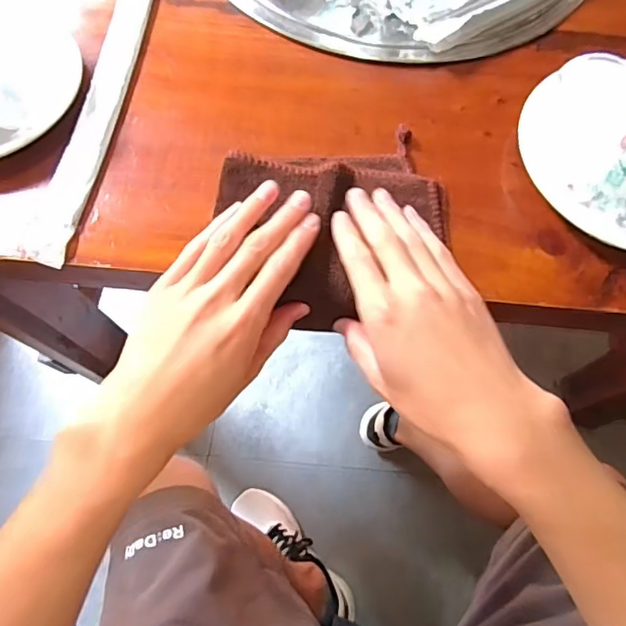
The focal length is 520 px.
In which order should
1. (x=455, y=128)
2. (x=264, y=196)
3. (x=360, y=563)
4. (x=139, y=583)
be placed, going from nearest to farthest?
(x=264, y=196) → (x=455, y=128) → (x=139, y=583) → (x=360, y=563)

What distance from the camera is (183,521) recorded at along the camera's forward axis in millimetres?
526

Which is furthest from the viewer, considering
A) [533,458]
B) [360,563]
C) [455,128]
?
[360,563]

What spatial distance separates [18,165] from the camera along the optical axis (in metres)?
0.369

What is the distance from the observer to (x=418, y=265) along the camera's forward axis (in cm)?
30.3

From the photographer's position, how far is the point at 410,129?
382 millimetres

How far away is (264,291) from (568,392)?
2.722 ft

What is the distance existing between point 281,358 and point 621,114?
0.811 m

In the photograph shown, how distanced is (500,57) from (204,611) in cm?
52.1

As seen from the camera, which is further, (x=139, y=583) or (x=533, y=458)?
(x=139, y=583)

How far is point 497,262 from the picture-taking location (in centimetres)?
34.8

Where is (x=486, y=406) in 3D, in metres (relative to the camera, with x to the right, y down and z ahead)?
(0.088, 0.047, 0.263)

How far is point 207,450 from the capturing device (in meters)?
1.004

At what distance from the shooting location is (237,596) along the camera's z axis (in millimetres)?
520

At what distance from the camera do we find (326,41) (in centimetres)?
42.1

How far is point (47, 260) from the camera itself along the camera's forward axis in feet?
1.141

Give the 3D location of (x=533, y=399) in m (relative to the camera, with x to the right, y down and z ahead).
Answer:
(0.114, 0.044, 0.265)

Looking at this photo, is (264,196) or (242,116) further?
(242,116)

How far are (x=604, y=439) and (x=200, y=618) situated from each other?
2.859 ft

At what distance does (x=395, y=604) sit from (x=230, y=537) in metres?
0.502

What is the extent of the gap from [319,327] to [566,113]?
23.1 centimetres

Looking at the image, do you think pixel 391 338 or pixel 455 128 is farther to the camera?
pixel 455 128

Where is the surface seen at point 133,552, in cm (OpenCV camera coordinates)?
(-16.6, 22.3, 51.7)
